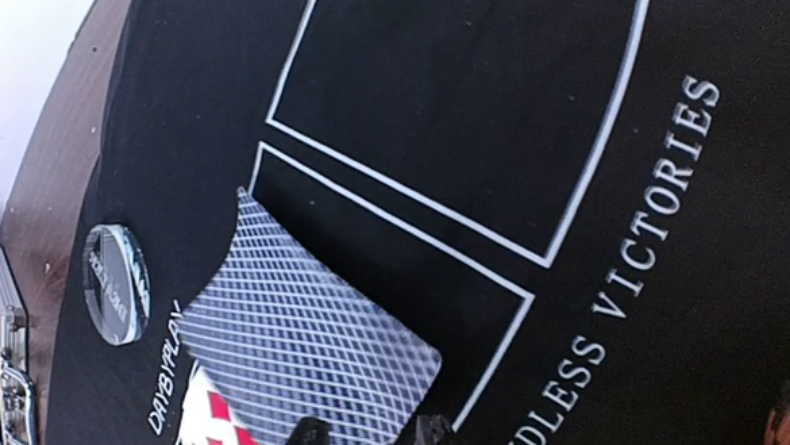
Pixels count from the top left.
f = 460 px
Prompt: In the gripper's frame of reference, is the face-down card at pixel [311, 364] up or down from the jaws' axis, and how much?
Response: 2 millimetres up

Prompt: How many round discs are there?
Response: There is one round disc.

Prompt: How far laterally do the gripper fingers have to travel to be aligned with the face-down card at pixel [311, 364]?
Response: 15 millimetres left

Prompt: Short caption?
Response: Playing cards on a black mat

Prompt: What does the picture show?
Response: A gripper is at cards with a patterned back and a red-and-white design, on a black mat with white outlines and lettering, near a clear round disc.

